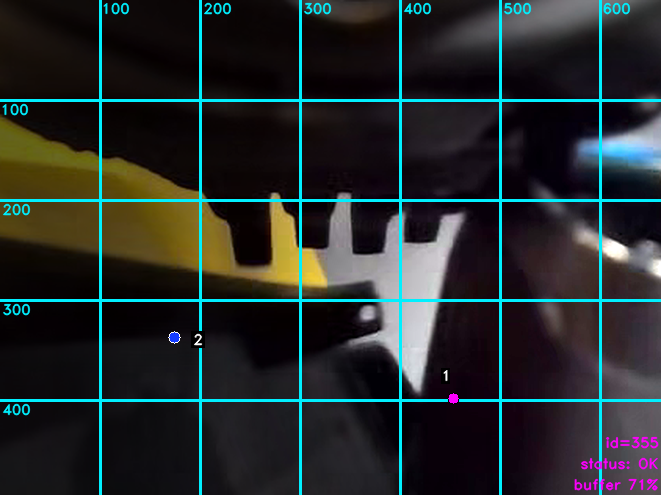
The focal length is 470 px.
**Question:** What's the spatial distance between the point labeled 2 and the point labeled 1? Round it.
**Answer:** 0.07 meters

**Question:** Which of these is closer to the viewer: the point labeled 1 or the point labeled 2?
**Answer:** the point labeled 1

